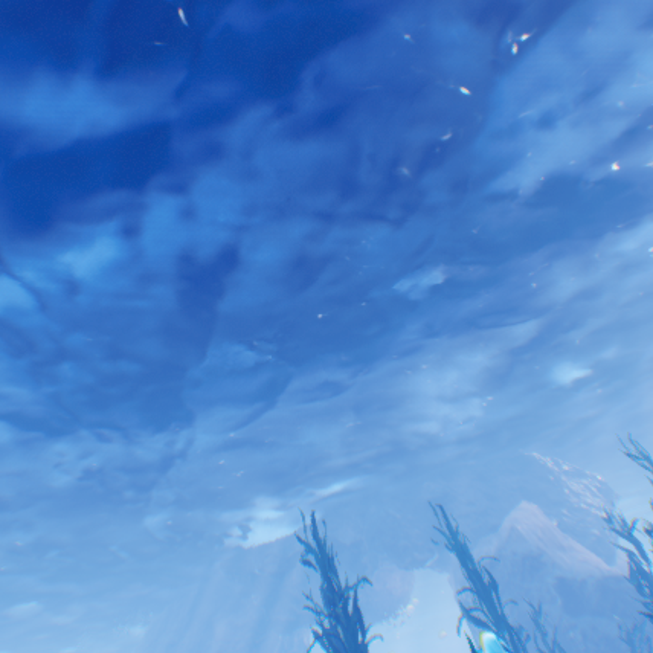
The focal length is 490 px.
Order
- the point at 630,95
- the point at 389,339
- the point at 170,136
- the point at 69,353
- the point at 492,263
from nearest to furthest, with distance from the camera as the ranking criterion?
the point at 170,136, the point at 630,95, the point at 69,353, the point at 492,263, the point at 389,339

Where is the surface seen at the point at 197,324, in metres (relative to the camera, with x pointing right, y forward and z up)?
(-2.94, 10.96, 0.11)

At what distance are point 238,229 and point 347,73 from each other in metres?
3.46

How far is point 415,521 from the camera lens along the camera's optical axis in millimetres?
21891

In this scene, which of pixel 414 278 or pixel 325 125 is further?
pixel 414 278

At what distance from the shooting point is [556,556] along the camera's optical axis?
16.9 meters

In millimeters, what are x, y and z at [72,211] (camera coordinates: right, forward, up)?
(-4362, 7959, 1996)

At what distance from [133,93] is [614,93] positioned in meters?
8.57

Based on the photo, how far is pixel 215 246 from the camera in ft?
30.7

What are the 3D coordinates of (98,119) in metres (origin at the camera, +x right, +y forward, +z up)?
(-3.45, 6.89, 3.14)

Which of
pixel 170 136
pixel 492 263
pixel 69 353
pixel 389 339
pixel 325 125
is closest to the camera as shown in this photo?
pixel 170 136

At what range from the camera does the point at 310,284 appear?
10891 millimetres

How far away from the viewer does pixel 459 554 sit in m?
11.1

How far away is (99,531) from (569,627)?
51.0 feet

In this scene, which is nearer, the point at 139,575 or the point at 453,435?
the point at 453,435

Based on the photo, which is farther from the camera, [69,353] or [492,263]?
[492,263]

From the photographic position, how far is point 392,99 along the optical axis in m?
7.90

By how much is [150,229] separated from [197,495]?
11967 mm

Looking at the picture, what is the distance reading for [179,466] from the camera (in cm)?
1584

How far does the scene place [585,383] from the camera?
735 inches

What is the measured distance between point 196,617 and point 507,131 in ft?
84.7

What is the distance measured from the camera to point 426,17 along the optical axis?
698cm

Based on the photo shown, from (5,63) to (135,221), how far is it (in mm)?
3085
